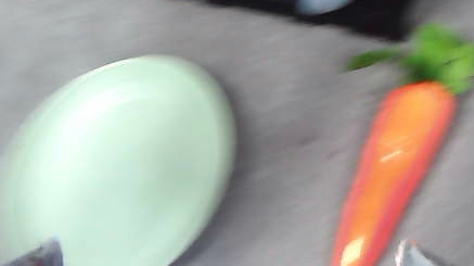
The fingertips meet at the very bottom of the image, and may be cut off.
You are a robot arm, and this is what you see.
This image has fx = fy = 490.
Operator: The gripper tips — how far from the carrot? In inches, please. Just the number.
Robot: 7.5
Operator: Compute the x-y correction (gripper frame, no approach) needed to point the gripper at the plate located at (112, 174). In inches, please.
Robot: left by 4.0, down by 3.3
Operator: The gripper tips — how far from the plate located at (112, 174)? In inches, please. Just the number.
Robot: 11.4
